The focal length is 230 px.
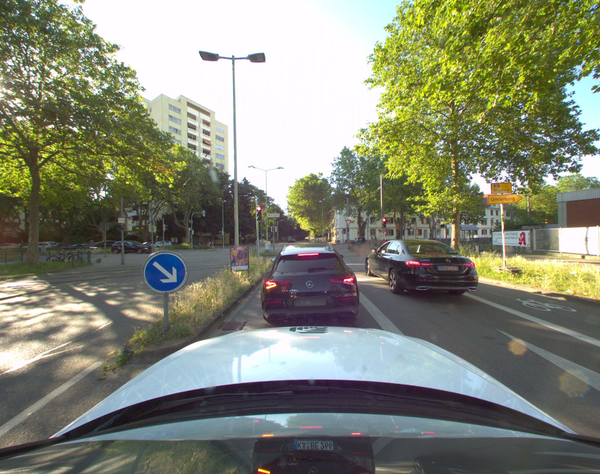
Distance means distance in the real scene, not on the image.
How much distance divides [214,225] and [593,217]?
56.2 m

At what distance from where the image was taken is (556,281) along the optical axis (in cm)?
685

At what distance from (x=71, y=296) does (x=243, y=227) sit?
2084 inches

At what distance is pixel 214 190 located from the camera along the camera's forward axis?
42734 millimetres

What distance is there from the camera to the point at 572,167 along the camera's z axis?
11.7 meters

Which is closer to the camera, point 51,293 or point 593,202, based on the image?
point 51,293

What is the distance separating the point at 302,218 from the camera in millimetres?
76102

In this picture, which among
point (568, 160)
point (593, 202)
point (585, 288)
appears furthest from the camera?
point (593, 202)

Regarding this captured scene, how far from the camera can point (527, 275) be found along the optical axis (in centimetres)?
751

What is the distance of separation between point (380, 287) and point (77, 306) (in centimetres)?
800

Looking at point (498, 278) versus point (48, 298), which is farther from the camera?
point (498, 278)

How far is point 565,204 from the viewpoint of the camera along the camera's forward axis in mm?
19696

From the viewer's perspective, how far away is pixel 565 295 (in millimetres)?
5629

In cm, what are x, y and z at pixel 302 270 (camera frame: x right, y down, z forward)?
(5, 55, 391)

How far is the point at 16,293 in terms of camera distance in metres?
7.76

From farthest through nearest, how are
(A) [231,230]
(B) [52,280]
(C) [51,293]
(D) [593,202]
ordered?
1. (A) [231,230]
2. (D) [593,202]
3. (B) [52,280]
4. (C) [51,293]

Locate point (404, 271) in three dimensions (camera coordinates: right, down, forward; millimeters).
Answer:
(2540, 835, 5605)

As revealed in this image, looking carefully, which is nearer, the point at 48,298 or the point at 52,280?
the point at 48,298

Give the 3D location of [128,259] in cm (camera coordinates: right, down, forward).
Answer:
(-1435, 190, 1986)

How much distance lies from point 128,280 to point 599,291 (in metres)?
14.8

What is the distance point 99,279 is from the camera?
10.4m

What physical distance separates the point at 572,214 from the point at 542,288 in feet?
69.7

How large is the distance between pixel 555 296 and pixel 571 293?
299 mm
